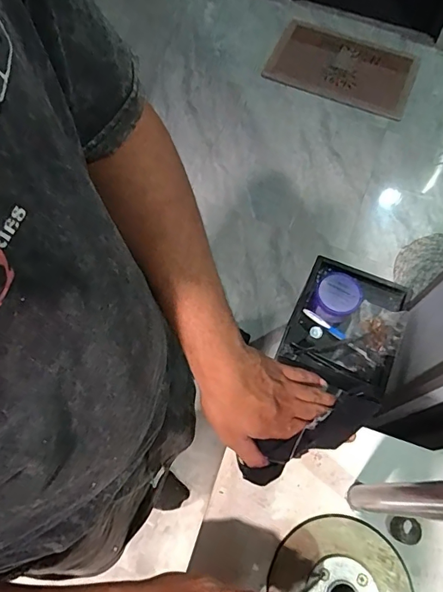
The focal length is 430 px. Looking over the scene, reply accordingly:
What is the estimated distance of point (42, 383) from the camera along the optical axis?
232 millimetres

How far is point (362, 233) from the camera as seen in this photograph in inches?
58.11

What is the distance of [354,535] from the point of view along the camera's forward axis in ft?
1.394

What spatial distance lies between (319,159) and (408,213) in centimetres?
38.8

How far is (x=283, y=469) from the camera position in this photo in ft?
1.451

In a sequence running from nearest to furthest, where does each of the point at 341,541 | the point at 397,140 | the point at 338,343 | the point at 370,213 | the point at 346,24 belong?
1. the point at 341,541
2. the point at 338,343
3. the point at 370,213
4. the point at 397,140
5. the point at 346,24

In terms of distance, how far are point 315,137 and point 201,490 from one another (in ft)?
4.348

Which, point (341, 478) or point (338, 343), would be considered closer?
point (341, 478)

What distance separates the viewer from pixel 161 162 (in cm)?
35.9

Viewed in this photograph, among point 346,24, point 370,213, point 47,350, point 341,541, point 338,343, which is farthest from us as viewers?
point 346,24

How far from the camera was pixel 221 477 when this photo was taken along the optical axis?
17.75 inches

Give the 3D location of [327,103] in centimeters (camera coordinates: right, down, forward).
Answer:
(44.0, -79.4, 179.4)

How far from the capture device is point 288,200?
1546 millimetres

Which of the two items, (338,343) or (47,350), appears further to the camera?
(338,343)

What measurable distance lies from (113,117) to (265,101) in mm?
1605

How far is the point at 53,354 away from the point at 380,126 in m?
1.777

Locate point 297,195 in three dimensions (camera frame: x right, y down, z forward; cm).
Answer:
(27.6, -36.3, 156.7)

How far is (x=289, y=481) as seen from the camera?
44.8 centimetres

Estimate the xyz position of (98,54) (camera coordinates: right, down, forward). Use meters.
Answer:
(-0.084, -0.165, 0.297)

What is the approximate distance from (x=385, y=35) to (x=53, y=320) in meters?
2.288

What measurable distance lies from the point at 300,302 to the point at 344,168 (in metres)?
0.841

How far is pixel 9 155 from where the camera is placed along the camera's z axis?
18.5cm
